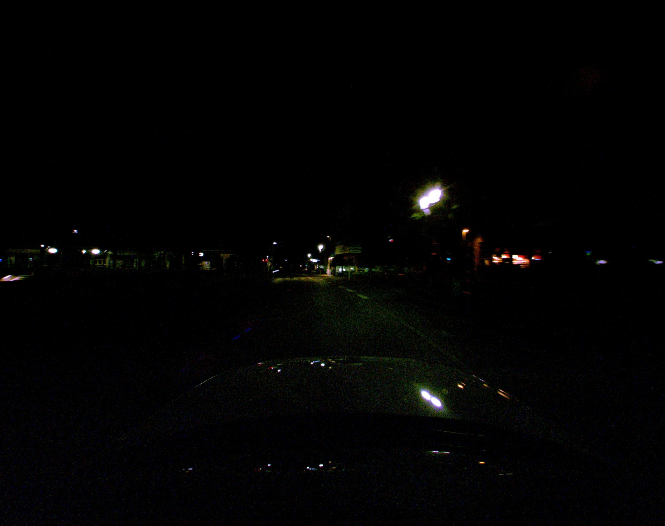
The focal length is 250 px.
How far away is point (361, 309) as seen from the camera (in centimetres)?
808

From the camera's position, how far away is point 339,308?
27.4 ft

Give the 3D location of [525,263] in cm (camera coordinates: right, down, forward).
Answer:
(2834, 34, 3751)

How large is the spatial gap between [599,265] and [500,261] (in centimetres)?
3006

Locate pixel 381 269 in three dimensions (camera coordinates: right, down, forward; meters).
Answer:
(6.04, 1.10, 33.92)

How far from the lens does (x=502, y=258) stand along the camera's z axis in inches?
1398

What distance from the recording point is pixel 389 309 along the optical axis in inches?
309

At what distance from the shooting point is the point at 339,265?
39034mm

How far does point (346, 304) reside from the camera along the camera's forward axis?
29.8ft

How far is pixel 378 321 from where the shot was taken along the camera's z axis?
6.34 metres

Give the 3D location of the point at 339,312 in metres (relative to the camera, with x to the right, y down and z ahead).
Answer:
(0.06, 1.54, 7.65)

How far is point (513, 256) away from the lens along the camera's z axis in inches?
1410

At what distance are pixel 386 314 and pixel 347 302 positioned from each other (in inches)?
106

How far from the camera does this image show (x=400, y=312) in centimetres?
741
